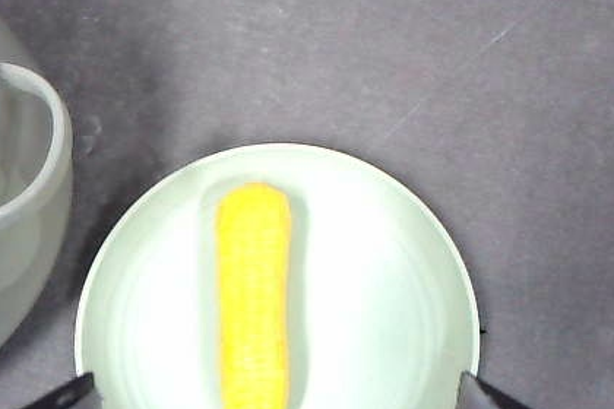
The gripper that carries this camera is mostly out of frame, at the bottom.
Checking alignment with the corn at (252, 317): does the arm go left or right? left
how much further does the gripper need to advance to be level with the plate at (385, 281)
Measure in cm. 21.0 centimetres
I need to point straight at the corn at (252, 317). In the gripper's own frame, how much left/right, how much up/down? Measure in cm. left 1.3 centimetres; down 6.7 centimetres
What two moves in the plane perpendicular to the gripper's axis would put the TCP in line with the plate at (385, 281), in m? right 0.058 metres; down 0.065 metres
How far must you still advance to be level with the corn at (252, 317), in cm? 17.0 centimetres
